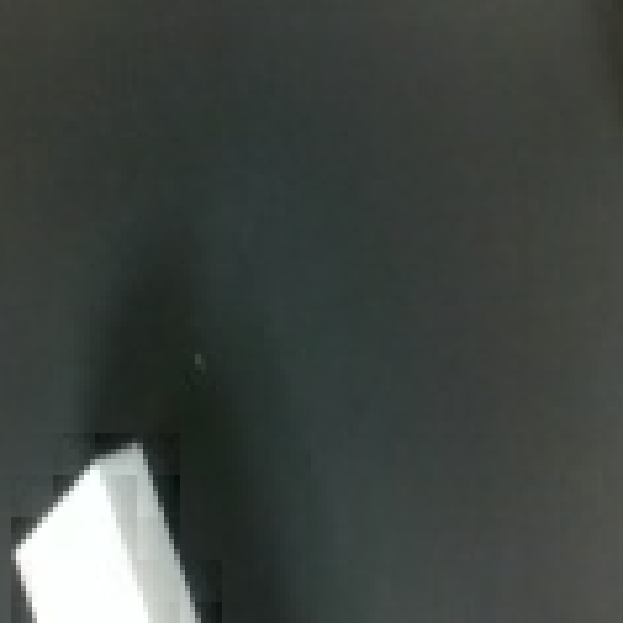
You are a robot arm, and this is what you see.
How far is the spot at pixel x=150, y=377 from me, looking through this camera, in metres? Return JSON.
Answer:
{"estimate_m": 0.191}
How distant is the spot at pixel x=150, y=377 from the spot at pixel x=456, y=113, in metres? Return JSON.
Answer:
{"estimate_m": 0.076}
What is the distance between the camera and the spot at pixel x=282, y=419, in metres? Return JSON.
Answer:
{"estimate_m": 0.188}
Determine the distance from the spot at pixel x=124, y=314 to the spot at pixel x=219, y=76. (in metres) Return JSON.
Answer:
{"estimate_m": 0.038}
What depth does the camera see the spot at pixel x=530, y=92 at, in metres? Return JSON.
Answer:
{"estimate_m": 0.185}
Compute the depth of the spot at pixel x=430, y=419 in camera coordinates. (in metres) Return JSON.
Answer:
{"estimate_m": 0.186}
Say whether the spot at pixel x=219, y=76 is located less than 0.08 metres from the camera that shot this. Return JSON.
Answer:
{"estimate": false}
What's the depth of the spot at pixel x=456, y=113 in this frame, in metres? Return JSON.
Answer:
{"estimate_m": 0.186}
